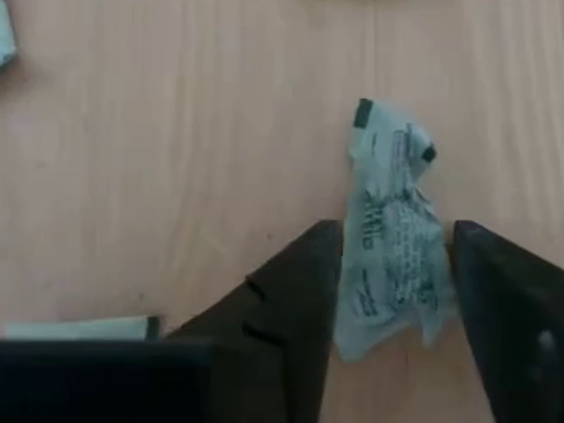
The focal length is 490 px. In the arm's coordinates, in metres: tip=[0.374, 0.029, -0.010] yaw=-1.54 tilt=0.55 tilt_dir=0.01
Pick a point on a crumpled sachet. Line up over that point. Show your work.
Crumpled sachet: pixel (391, 208)
Spot straight below the gripper: (392, 238)
Gap right in the picture: about -0.001 m
Gap up in the picture: about 0.006 m
Picture right, in the arm's axes = (cos(yaw), sin(yaw)) = (cos(-1.54), sin(-1.54)) = (0.031, -1.000)
Picture up, in the arm's axes = (-sin(yaw), cos(yaw)) = (1.000, 0.031)
Move = gap right * picture right + gap up * picture up = -0.001 * (0.031, -1.000) + 0.006 * (1.000, 0.031) = (0.006, 0.001) m
New position = tip + move = (0.374, 0.029) + (0.006, 0.001) = (0.380, 0.030) m
Distance to move = sqrt(0.006^2 + 0.001^2) = 0.006 m
Lined up before the move (within 0.02 m)? 0.006 < 0.02, so yes
